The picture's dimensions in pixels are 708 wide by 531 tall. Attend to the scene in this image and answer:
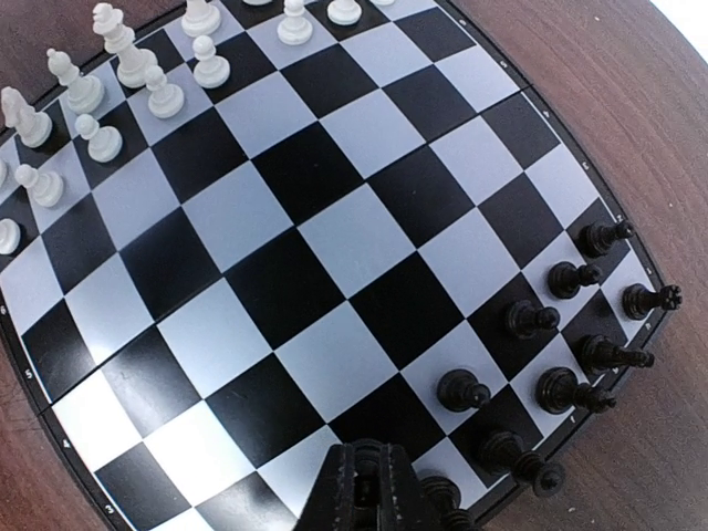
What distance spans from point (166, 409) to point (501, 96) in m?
0.194

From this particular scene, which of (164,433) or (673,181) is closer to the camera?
(164,433)

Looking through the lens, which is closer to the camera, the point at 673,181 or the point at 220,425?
the point at 220,425

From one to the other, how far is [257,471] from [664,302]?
0.177 meters

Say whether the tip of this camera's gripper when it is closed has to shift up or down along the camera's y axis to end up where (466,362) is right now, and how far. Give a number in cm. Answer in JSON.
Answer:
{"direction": "up", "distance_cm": 1.8}

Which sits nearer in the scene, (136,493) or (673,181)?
(136,493)

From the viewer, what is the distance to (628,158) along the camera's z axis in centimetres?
18.3

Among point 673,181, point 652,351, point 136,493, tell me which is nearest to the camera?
point 136,493

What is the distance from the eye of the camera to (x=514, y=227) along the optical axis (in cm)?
14.5

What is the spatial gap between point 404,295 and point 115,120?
0.472 feet

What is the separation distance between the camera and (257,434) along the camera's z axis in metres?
0.119

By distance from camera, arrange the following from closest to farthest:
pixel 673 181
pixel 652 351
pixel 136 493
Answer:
pixel 136 493 < pixel 652 351 < pixel 673 181

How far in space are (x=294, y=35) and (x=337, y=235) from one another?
0.307 ft

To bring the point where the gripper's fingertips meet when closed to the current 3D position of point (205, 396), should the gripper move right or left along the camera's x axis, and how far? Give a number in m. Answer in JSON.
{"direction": "left", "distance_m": 0.056}

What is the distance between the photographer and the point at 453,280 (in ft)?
0.450

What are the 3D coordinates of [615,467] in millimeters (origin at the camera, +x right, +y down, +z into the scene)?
(138, 110, 149)

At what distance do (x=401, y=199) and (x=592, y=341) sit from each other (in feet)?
0.331

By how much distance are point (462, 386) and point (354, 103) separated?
0.117 meters

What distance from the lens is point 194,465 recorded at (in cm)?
11.4

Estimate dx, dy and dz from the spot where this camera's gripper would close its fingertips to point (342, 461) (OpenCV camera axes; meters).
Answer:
(-0.006, -0.007, -0.011)

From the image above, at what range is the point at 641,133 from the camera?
190mm

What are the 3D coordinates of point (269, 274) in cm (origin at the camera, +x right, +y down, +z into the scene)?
(-3.2, 0.4, 13.0)

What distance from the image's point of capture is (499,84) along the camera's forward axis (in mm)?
158

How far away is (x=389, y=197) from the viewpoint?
0.140 meters

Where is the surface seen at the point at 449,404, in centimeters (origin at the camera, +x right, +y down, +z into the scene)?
(3.2, 5.0, 12.3)

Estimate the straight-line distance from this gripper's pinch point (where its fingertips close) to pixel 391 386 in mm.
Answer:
38

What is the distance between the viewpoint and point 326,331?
129 millimetres
